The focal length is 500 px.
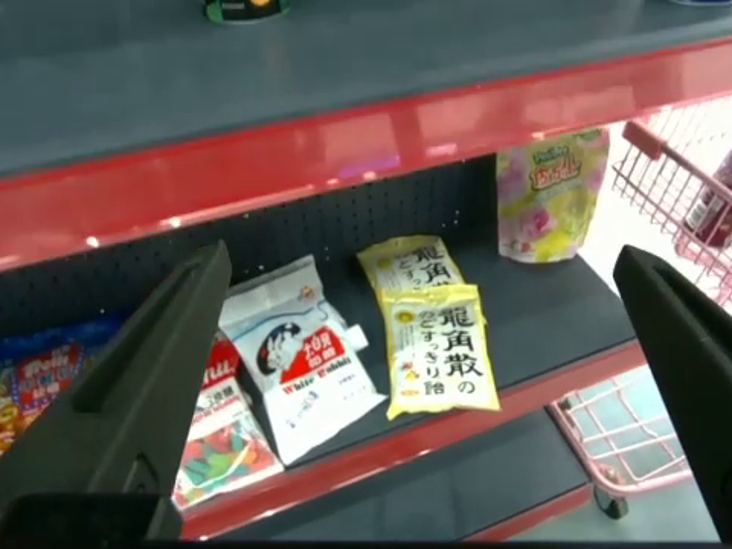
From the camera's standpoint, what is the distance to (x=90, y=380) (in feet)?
0.28

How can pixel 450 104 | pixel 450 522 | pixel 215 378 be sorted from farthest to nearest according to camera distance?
pixel 450 522 > pixel 215 378 > pixel 450 104

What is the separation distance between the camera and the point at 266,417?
1.890 feet

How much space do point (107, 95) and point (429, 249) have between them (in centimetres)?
51.2

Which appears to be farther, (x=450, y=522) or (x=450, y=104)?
(x=450, y=522)

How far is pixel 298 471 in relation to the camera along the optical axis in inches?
21.12

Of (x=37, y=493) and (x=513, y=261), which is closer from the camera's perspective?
(x=37, y=493)

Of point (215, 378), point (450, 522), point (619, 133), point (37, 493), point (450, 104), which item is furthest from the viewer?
point (450, 522)

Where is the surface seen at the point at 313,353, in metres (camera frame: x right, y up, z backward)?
(-0.061, -0.094, -0.587)

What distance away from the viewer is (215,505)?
0.51 meters

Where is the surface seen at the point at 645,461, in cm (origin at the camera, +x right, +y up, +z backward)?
(59.0, -39.4, -101.0)

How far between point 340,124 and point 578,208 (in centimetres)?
53.7

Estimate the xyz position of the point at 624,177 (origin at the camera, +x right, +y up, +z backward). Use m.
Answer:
(0.358, 0.134, -0.674)

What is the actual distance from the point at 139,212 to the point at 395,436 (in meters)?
0.40

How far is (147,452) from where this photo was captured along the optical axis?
0.271 feet

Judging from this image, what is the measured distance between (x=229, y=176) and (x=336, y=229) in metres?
0.46

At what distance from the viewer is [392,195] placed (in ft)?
2.32

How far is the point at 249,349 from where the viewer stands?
0.59 m

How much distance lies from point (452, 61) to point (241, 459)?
0.44m

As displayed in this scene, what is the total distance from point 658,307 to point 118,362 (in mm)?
109

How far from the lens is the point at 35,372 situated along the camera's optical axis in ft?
1.94

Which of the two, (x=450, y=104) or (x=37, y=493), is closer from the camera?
(x=37, y=493)

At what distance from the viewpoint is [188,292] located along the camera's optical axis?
0.348 feet
